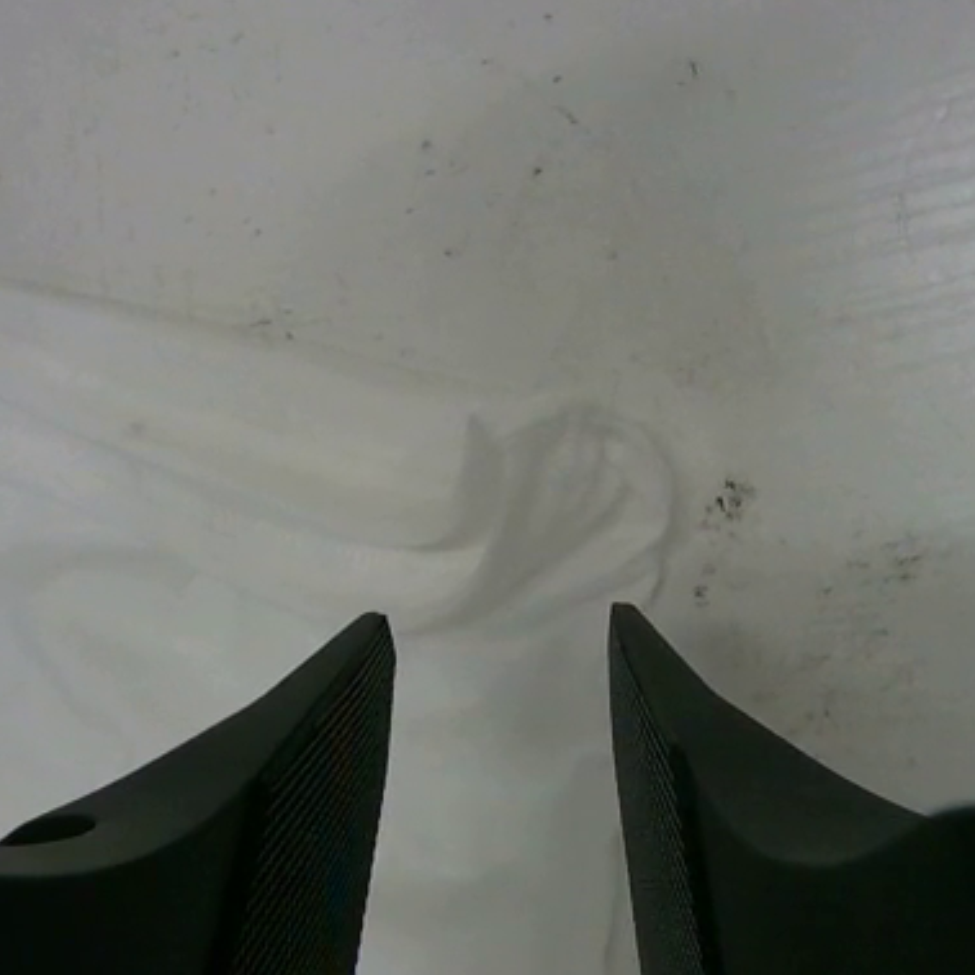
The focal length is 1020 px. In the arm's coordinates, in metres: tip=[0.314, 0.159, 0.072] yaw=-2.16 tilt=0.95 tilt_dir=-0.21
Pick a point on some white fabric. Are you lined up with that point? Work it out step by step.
White fabric: at (50, 528)
Where the gripper would land, going straight down: (638, 594)
Error right in the image ≈ -0.166 m
Error up in the image ≈ 0.013 m
Image right, in the arm's axes = (cos(yaw), sin(yaw)) = (cos(-2.16), sin(-2.16)) = (-0.556, -0.831)
Image up, in the arm's axes = (-sin(yaw), cos(yaw)) = (0.831, -0.556)
Move = error right × image right + error up × image up = -0.166 × (-0.556, -0.831) + 0.013 × (0.831, -0.556) = (0.103, 0.131) m
Target = tip + move = (0.314, 0.159) + (0.103, 0.131) = (0.417, 0.290) m
Length of the move = √(0.103² + 0.131²) = 0.167 m
Lined up (within 0.02 m)? 0.167 ≥ 0.02, so no
